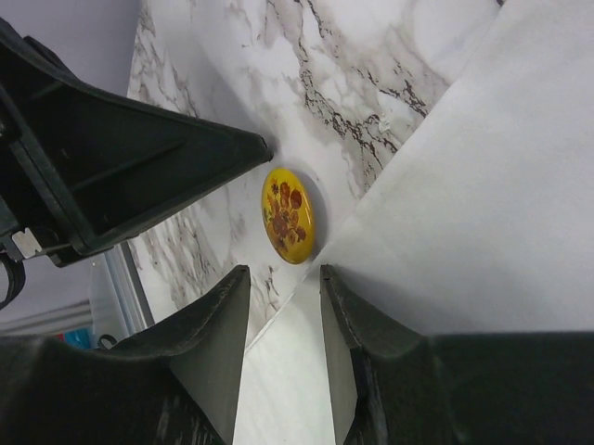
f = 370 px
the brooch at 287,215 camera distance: 15.9 centimetres
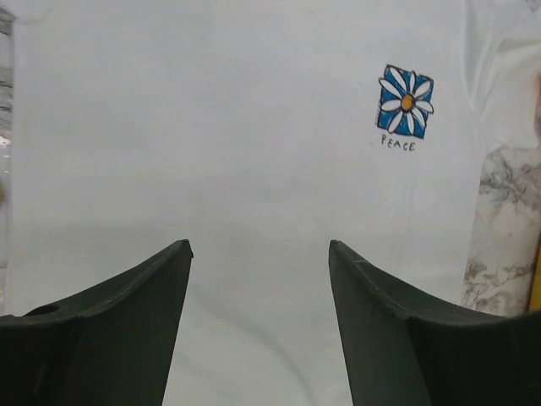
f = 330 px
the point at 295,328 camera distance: 33.1 centimetres
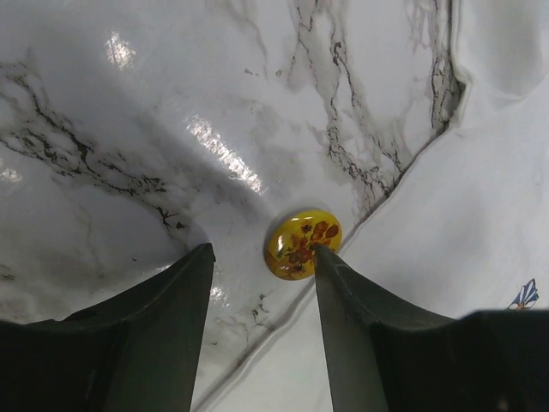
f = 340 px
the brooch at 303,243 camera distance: 17.3 centimetres
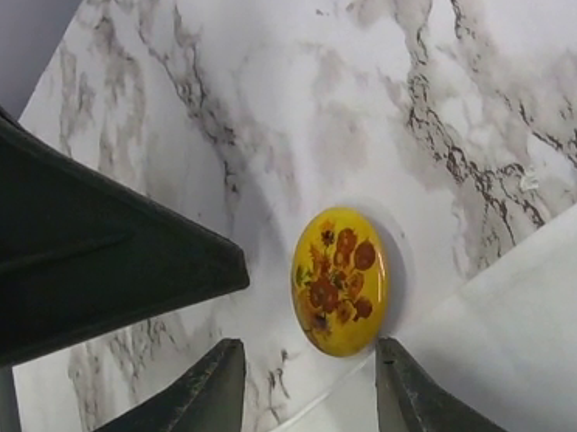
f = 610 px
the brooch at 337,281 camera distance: 17.5 centimetres
